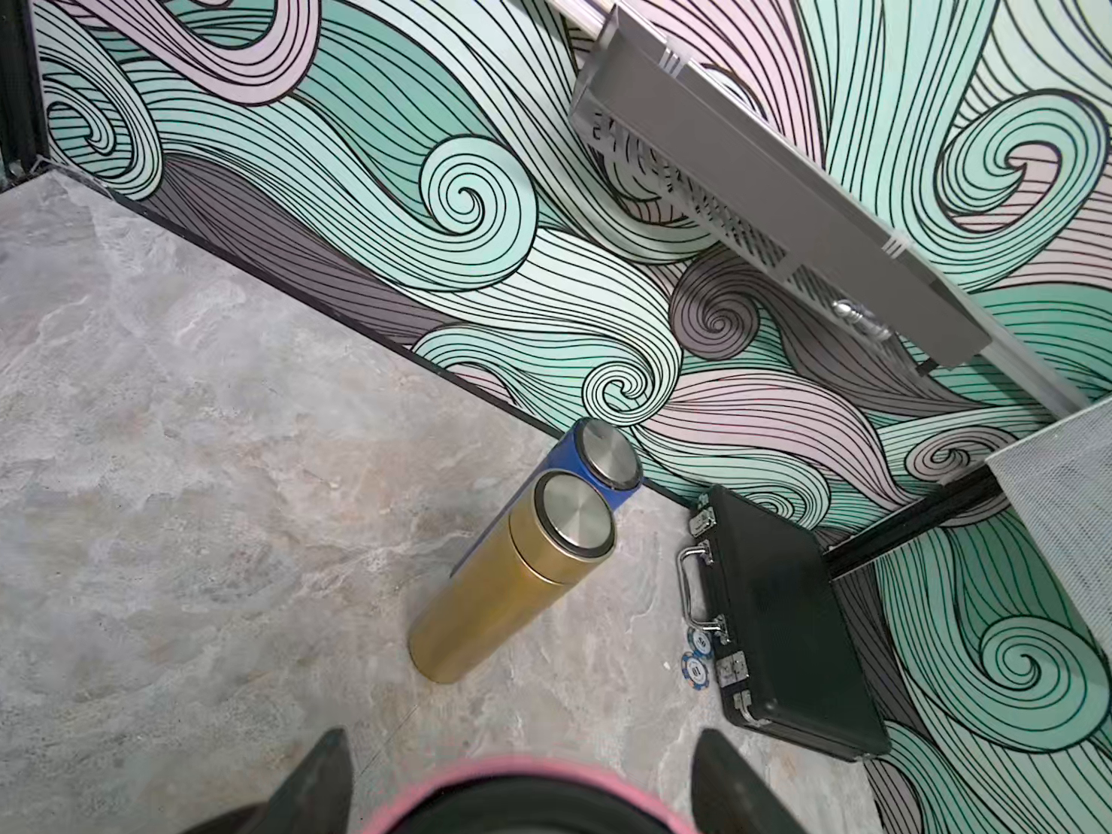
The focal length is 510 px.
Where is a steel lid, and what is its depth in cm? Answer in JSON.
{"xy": [609, 456], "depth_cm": 35.8}
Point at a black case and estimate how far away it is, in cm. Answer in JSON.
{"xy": [789, 671], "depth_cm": 57.7}
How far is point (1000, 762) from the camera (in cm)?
58.8
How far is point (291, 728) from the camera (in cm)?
37.0
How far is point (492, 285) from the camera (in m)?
0.626
